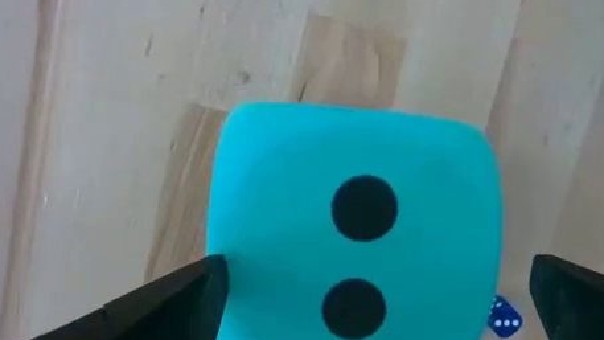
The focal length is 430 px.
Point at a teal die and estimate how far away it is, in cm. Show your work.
Location: (356, 265)
Endpoints: (206, 240), (498, 264)
Size in the image = √((498 - 206)² + (264 - 240)²) = 293 px
True size ≈ 7.5 cm
Depth = focal length · true size / size in the image = 430 · 7.5 / 293 = 11.0 cm
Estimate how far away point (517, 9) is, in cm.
18.2
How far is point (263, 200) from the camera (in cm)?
10.5
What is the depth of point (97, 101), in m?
0.172
